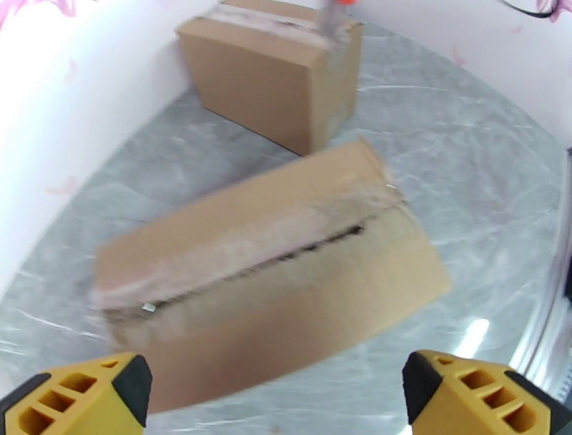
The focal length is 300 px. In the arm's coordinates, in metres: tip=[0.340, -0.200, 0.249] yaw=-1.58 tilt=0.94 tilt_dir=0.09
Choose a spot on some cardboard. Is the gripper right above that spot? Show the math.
Cardboard: pixel (274, 79)
Where the gripper would land: (299, 367)
Gap right in the image: about -0.020 m
Gap up in the image: about 0.287 m
Image right, in the arm's axes = (cos(yaw), sin(yaw)) = (cos(-1.58), sin(-1.58)) = (-0.009, -1.000)
Image up, in the arm's axes = (-sin(yaw), cos(yaw)) = (1.000, -0.009)
Move = gap right * image right + gap up * image up = -0.020 * (-0.009, -1.000) + 0.287 * (1.000, -0.009) = (0.287, 0.017) m
Goal = tip + move = (0.340, -0.200) + (0.287, 0.017) = (0.627, -0.183) m
Distance to move = sqrt(0.287^2 + 0.017^2) = 0.288 m
Lined up (within 0.02 m)? 0.288 >= 0.02, so no
